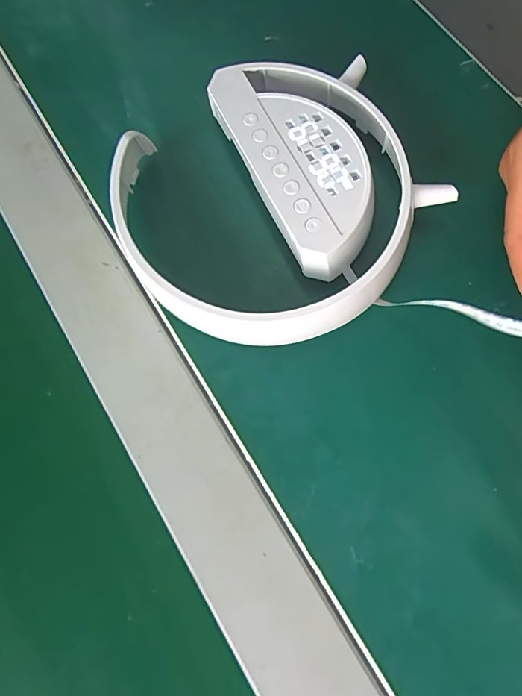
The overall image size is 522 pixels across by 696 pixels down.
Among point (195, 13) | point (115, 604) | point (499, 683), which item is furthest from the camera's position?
point (195, 13)

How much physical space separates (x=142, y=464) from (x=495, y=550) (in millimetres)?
161

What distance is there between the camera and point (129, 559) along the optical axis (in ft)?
0.777

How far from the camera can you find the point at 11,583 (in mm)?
242

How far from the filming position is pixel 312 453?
0.224 metres

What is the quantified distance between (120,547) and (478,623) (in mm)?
157

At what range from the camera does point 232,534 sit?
22.2 centimetres

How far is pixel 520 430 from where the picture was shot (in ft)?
0.692

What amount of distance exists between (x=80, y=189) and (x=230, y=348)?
0.126 m

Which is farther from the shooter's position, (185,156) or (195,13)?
(195,13)

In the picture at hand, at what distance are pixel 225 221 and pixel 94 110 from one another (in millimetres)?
110

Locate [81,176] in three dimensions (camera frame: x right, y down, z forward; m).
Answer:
(-0.098, -0.101, 0.264)

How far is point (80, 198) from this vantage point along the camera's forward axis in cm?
26.0

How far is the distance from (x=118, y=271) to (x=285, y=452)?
12.5cm

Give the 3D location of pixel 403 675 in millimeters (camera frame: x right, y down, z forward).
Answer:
(61, 127, 207)

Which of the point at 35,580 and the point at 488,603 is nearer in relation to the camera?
the point at 488,603

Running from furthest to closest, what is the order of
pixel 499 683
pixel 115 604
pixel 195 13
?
pixel 195 13
pixel 115 604
pixel 499 683

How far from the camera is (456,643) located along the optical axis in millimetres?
205

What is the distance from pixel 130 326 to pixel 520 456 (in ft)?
0.648

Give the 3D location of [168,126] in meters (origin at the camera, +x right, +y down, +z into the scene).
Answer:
(-0.053, -0.134, 0.262)

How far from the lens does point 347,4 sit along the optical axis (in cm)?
27.3

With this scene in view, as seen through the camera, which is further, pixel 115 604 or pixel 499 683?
pixel 115 604

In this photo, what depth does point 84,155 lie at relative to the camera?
0.873 ft
